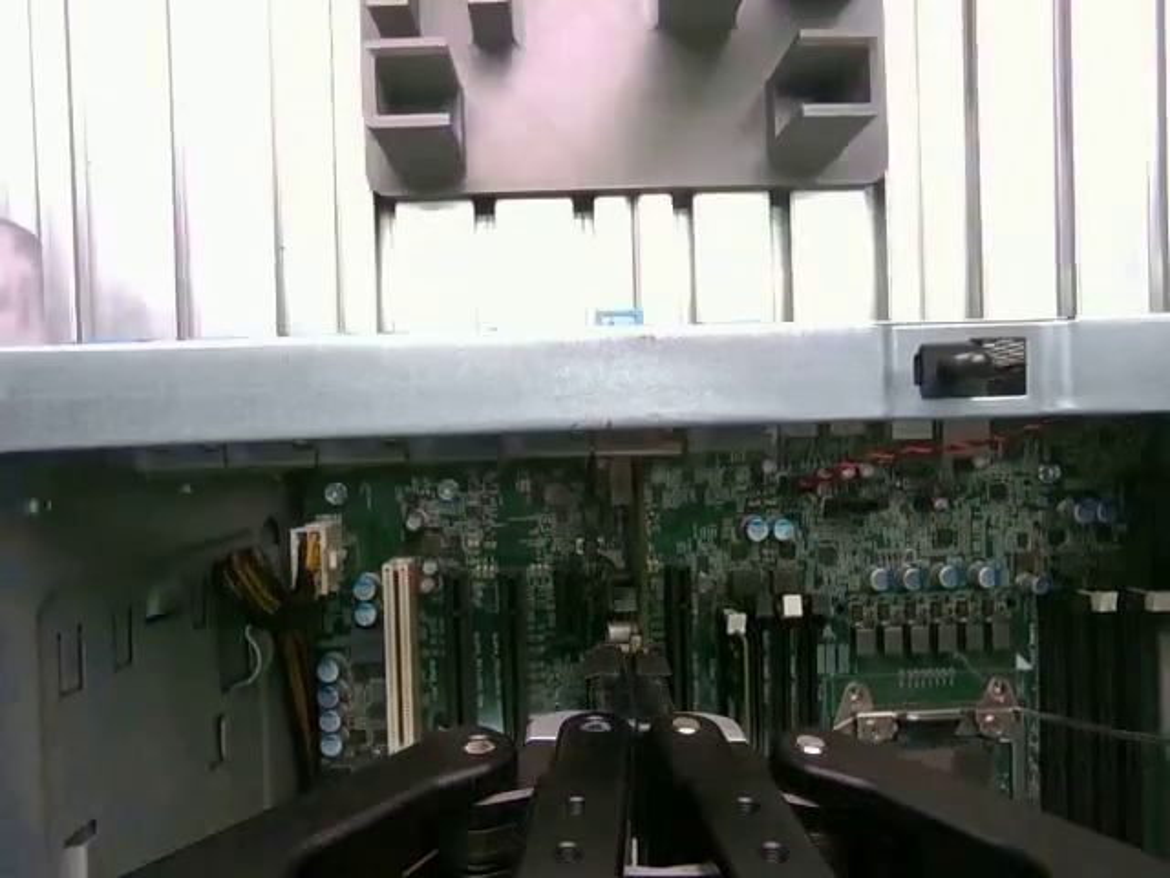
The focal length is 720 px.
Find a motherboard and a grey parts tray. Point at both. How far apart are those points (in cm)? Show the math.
Motherboard: pixel (867, 580), depth ~ 26.9 cm
Grey parts tray: pixel (494, 96), depth ~ 28.4 cm
Gap across the image ~ 23.7 cm
Depth gap = 28.4 - 26.9 = 1.5 cm
Straight-line distance = sqrt(gap across the image**2 + depth gap**2) = sqrt(23.7**2 + 1.5**2) = 23.7 cm
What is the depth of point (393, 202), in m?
0.289
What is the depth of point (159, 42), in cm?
28.6
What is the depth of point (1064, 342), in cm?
12.3
